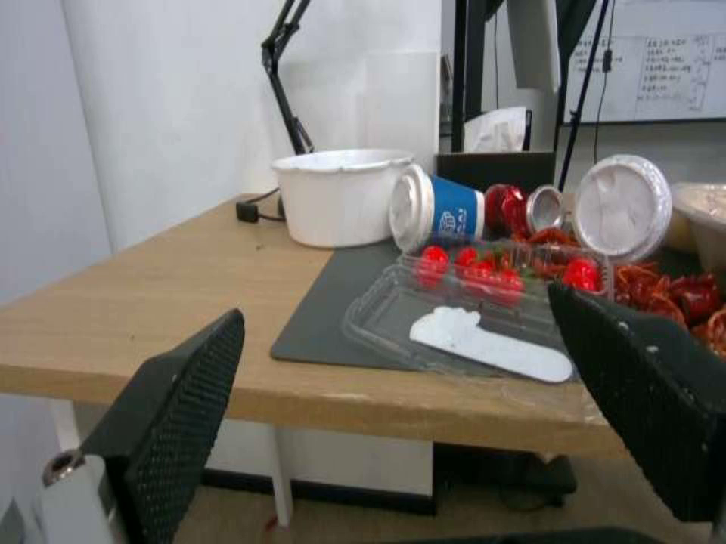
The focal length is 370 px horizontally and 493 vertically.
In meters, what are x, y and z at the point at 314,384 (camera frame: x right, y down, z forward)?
(-0.037, 0.056, 0.266)

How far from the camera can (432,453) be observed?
103.6 cm

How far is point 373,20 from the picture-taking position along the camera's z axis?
778mm

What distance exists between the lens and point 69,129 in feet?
2.873

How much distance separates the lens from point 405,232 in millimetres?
476

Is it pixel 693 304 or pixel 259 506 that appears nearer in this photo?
pixel 693 304

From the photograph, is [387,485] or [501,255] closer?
[501,255]

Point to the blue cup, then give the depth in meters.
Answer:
[446,208], 0.475 meters

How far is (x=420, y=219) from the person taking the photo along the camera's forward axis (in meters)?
0.456

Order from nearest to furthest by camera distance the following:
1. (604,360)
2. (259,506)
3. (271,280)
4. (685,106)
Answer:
(604,360) < (271,280) < (259,506) < (685,106)

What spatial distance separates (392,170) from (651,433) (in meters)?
0.447

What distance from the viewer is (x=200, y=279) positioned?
1.478 ft

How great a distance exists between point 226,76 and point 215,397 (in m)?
0.899

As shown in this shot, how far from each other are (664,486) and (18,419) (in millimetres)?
1078

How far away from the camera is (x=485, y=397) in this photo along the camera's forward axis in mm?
249

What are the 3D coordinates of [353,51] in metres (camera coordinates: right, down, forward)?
(-0.028, -0.373, 0.798)

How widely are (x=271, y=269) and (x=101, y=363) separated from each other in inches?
8.18

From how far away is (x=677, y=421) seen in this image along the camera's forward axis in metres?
0.070
